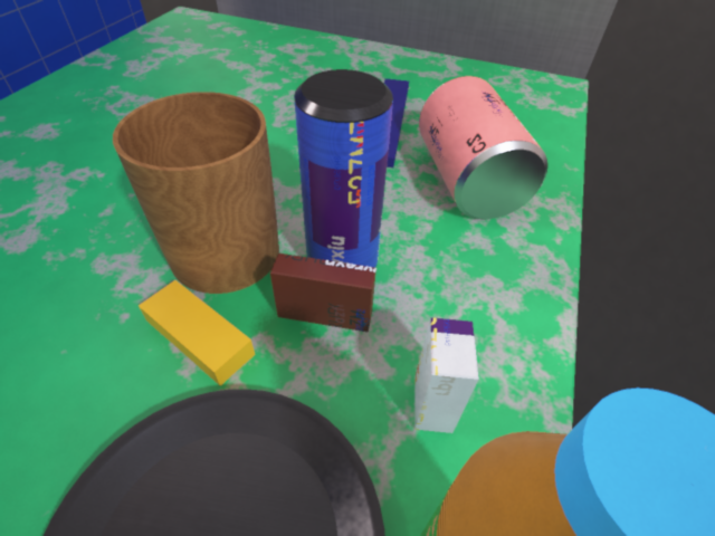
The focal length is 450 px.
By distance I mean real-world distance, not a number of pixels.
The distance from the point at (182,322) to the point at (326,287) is 4 inches.
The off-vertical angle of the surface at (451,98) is 57 degrees.
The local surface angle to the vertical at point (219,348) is 90 degrees.
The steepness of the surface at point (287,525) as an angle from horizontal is 0 degrees.
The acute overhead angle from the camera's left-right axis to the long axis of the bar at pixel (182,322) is 39 degrees.
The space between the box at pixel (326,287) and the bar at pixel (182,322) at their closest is 1 inch.
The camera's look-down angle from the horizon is 48 degrees.
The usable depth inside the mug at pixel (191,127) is 4 inches.
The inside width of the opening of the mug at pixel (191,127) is 3 inches.
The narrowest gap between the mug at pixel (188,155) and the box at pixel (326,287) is 1 inch.
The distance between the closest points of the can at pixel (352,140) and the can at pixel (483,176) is 3 inches.
